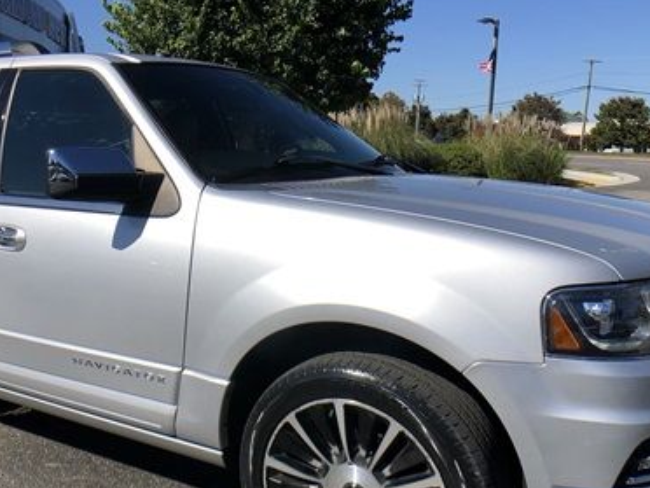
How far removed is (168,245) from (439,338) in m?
1.03

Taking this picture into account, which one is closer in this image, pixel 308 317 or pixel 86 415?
pixel 308 317

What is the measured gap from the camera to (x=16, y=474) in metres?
3.55

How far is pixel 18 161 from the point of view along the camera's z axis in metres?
3.40

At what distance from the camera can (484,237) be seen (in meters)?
2.42

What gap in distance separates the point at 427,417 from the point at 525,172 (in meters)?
14.3

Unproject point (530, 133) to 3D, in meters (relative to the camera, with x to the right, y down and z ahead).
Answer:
(4.17, -2.23, 17.24)

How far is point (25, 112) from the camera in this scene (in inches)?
137

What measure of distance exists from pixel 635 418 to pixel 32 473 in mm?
2576

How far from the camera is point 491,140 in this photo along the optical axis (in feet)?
55.1

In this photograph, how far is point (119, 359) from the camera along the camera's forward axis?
2979 mm

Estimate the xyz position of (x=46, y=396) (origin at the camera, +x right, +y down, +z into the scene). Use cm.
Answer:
(-112, 61, 324)

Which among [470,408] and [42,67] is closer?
[470,408]

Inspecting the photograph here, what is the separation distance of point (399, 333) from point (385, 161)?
1.73 meters

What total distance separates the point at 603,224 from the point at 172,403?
1.58m

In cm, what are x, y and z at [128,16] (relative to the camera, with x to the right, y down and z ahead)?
(-323, -373, 1355)

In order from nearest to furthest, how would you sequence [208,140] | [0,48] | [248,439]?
1. [248,439]
2. [208,140]
3. [0,48]

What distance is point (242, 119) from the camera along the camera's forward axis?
142 inches

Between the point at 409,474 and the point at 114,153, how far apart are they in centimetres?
149

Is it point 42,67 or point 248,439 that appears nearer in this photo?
point 248,439

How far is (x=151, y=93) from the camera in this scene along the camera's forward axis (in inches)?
129

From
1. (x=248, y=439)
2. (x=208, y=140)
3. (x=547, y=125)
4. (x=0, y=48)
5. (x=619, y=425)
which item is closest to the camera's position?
(x=619, y=425)

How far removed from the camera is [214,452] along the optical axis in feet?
9.43
